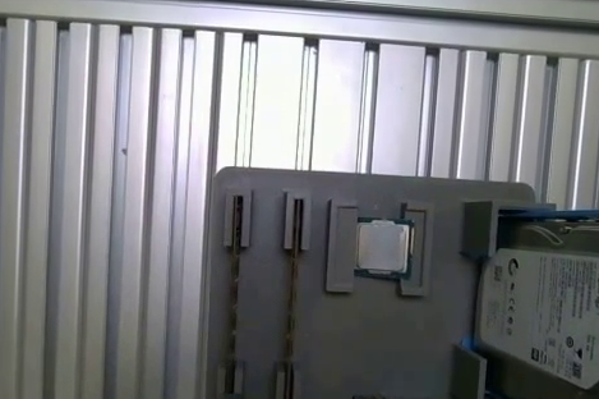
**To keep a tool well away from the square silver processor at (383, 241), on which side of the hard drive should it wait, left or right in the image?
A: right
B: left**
A

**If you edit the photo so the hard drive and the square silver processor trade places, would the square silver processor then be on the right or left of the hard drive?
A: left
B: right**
B

